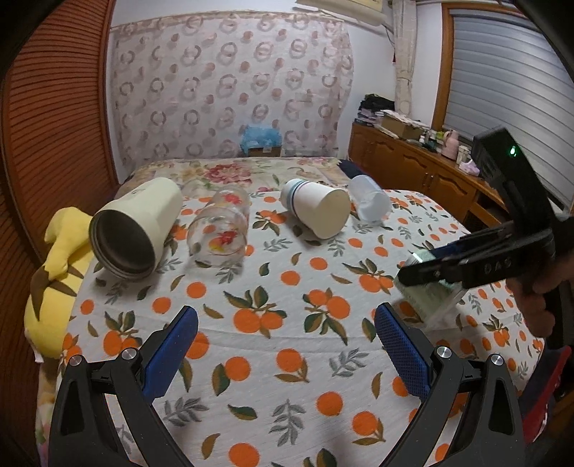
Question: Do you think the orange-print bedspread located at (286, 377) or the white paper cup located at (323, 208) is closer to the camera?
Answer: the orange-print bedspread

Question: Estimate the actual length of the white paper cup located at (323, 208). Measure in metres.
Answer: close to 0.099 m

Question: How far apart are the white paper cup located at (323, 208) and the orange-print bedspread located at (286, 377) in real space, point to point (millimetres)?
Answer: Around 192 mm, point to point.

